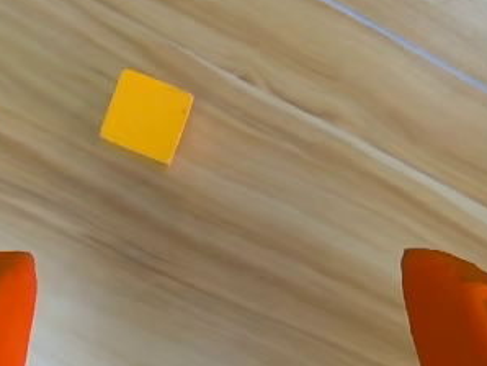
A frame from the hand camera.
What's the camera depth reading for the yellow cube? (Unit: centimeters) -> ~32.6cm
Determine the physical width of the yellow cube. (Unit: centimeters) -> ~3.9cm
